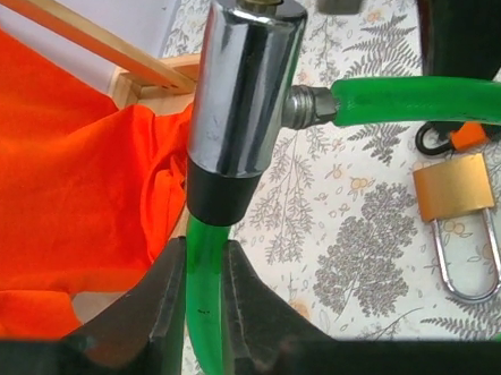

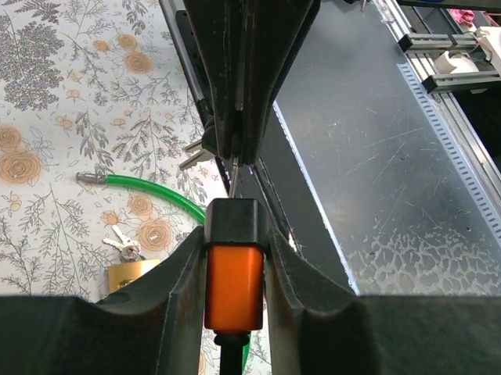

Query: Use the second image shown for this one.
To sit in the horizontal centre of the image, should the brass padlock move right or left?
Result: Right
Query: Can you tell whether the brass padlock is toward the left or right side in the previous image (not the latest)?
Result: Right
